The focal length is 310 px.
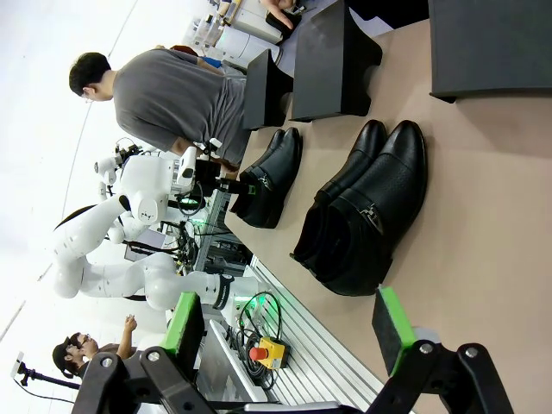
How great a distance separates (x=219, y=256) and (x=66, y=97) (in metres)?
2.312

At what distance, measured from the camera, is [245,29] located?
3.018 metres

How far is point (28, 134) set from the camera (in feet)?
8.132

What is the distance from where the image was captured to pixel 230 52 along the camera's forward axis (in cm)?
300.2

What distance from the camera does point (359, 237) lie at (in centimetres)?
39.8

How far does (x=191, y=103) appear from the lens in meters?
1.268

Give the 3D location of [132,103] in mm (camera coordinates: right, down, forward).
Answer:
(-619, -472, 1187)

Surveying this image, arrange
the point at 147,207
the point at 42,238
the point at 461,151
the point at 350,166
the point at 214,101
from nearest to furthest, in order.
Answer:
the point at 461,151
the point at 350,166
the point at 147,207
the point at 214,101
the point at 42,238

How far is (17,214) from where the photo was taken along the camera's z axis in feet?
8.552

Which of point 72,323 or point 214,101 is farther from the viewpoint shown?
point 72,323

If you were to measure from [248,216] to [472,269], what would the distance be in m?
0.559

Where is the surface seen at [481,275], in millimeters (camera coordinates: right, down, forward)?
(234, 71, 298)

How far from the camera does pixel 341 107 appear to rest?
1.779 feet

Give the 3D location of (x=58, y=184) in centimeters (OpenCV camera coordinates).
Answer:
(-233.1, -30.8, 275.7)

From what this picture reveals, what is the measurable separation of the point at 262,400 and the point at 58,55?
138.73 inches

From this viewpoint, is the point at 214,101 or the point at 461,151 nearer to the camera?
the point at 461,151

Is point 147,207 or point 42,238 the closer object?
point 147,207

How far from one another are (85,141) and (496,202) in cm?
342.2

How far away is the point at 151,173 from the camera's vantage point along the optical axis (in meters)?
0.698

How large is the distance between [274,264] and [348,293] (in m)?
0.346

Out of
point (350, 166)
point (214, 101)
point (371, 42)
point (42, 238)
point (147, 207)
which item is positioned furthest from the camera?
point (42, 238)

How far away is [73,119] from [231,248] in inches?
85.05

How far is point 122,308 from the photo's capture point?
9.580 feet
